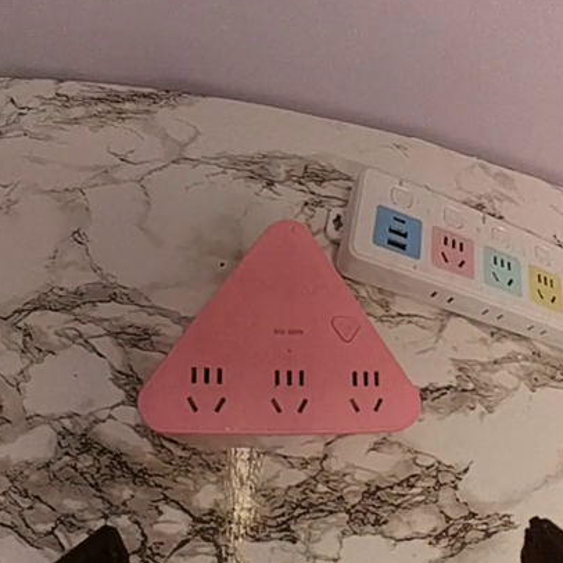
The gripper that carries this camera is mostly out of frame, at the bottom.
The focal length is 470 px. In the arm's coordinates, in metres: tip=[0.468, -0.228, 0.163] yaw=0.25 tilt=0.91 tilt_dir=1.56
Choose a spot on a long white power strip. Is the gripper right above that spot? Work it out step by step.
Long white power strip: pixel (418, 244)
Going straight down, the gripper lands at: (236, 533)
Offset right in the image ~ 0.106 m
Offset up in the image ~ 0.177 m
Image right, in the arm's axes = (cos(yaw), sin(yaw)) = (cos(0.25), sin(0.25)) = (0.969, 0.247)
Image up, in the arm's axes = (-sin(yaw), cos(yaw)) = (-0.247, 0.969)
Move = offset right * image right + offset up * image up = 0.106 * (0.969, 0.247) + 0.177 * (-0.247, 0.969) = (0.059, 0.198) m
Target = tip + move = (0.468, -0.228) + (0.059, 0.198) = (0.527, -0.030) m
Distance to move = sqrt(0.059**2 + 0.198**2) = 0.207 m
Lined up (within 0.02 m)? 0.207 >= 0.02, so no
